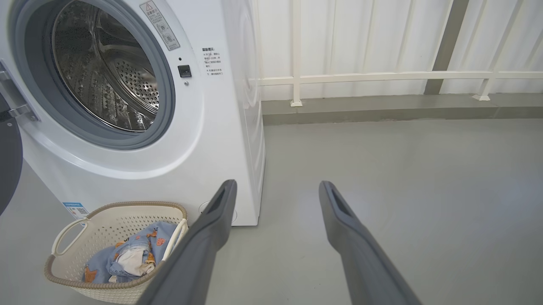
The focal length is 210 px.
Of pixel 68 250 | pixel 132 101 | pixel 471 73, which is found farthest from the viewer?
pixel 471 73

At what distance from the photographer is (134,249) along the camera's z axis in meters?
0.484

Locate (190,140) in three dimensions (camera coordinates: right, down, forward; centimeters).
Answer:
(-17.2, -2.5, 45.3)

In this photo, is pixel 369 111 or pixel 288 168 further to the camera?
pixel 369 111

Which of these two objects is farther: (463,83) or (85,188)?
(463,83)

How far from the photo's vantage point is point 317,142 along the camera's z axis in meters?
0.993

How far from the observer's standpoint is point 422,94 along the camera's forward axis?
4.093 ft

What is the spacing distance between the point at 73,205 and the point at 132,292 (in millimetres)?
379

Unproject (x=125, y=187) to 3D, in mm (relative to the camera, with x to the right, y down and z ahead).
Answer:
(-364, 91, 524)

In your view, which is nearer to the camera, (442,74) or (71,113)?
(71,113)

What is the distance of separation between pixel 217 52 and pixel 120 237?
0.579 m

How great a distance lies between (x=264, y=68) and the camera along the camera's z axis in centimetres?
113.9

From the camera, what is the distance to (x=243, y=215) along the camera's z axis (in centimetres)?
56.2

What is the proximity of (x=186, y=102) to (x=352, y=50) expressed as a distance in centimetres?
101.3

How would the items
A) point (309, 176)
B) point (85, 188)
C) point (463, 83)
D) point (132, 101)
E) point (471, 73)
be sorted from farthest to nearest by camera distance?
point (463, 83) > point (471, 73) > point (309, 176) > point (132, 101) > point (85, 188)

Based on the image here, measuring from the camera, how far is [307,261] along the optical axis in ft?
1.690

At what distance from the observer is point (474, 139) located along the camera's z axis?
91.1 centimetres

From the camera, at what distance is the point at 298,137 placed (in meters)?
1.042

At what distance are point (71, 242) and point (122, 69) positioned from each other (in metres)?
0.510

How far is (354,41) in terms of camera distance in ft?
3.519

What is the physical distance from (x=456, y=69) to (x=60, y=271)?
1.776 m

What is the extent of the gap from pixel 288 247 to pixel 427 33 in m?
1.245

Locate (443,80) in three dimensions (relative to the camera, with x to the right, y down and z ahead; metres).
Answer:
(1.024, -0.421, 1.201)
